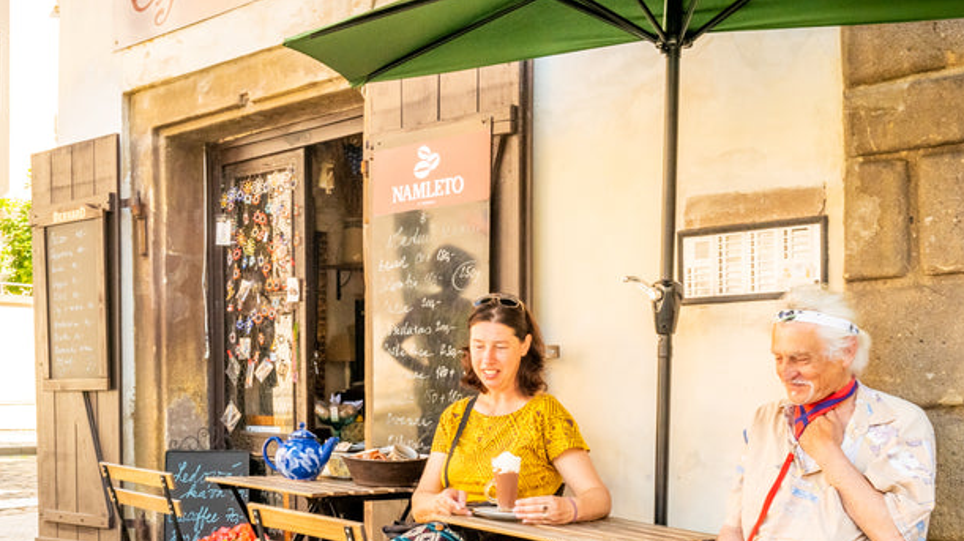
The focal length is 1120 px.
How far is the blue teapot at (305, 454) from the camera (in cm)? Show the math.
Edges: (266, 440), (325, 465)
Real size ≈ 27.9 cm
Apparent size = √((325 - 266)² + (465 - 440)²) = 64 px
Distance = focal length · real size / apparent size = 1120 · 27.9 / 64 = 488.2 cm
